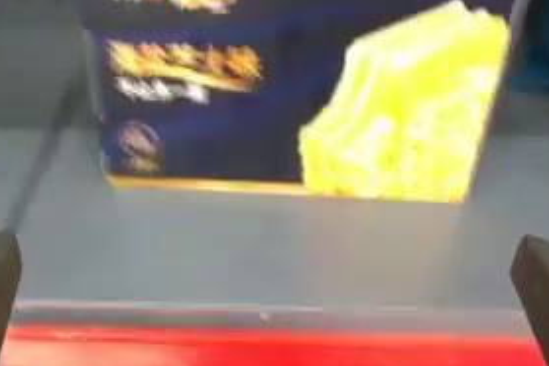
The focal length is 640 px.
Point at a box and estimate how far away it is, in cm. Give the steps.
Position in the image: (300, 44)
Edges: (90, 51), (505, 63)
Span in the image = sqrt((505 - 90)**2 + (63 - 51)**2) = 415 px
Actual span ~ 18.3 cm
Depth = focal length * actual span / span in the image = 640 * 18.3 / 415 = 28.2 cm
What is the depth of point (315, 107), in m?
0.297
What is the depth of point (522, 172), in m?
0.332
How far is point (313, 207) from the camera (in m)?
0.303
